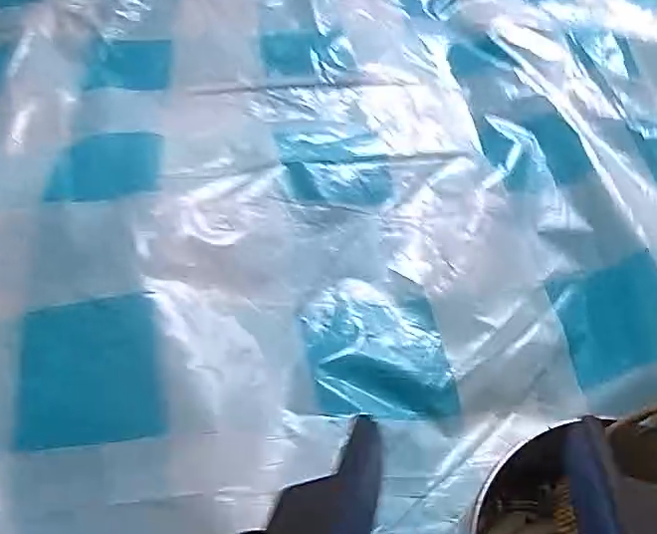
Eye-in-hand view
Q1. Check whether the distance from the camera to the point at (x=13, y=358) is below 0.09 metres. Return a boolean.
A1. False

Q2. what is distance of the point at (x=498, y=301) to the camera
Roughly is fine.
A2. 0.26 metres

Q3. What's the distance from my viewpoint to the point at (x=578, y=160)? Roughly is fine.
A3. 0.30 metres

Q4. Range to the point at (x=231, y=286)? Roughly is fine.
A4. 0.24 metres

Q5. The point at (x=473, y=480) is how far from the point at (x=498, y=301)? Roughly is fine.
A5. 0.08 metres

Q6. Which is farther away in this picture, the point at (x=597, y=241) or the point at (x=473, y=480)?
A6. The point at (x=597, y=241)

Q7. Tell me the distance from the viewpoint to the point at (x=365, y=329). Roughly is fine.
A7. 0.24 metres

